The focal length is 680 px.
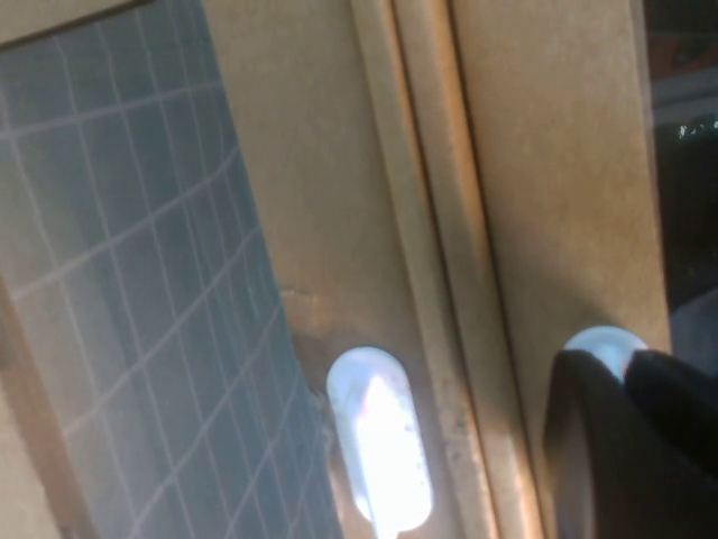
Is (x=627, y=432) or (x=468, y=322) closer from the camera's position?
(x=627, y=432)

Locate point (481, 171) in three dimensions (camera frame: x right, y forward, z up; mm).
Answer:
(22, 111, 17)

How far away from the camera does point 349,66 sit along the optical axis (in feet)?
0.365

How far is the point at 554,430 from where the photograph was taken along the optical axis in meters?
0.120

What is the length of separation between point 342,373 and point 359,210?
0.032 m

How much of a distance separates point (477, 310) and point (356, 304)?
0.023 metres

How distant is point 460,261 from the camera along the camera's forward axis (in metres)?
0.115

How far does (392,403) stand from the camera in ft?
0.419

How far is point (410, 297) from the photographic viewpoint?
12.2cm

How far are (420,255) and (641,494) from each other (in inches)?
2.18

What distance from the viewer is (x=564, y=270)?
0.113 metres

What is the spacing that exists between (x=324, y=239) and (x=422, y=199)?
0.068ft

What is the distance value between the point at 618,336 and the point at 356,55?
0.063 metres

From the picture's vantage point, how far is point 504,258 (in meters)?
0.115

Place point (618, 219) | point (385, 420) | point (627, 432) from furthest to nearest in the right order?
1. point (385, 420)
2. point (618, 219)
3. point (627, 432)

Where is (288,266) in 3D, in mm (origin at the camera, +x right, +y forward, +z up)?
(-12, 128, 2)

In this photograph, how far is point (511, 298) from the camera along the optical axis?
4.60 inches

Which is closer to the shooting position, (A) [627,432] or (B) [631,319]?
(A) [627,432]

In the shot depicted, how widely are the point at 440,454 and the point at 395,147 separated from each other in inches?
2.33

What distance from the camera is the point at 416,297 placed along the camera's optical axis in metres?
0.120

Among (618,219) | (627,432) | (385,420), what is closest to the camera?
(627,432)

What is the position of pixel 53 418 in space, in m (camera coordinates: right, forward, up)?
(-0.077, 0.178, -0.037)
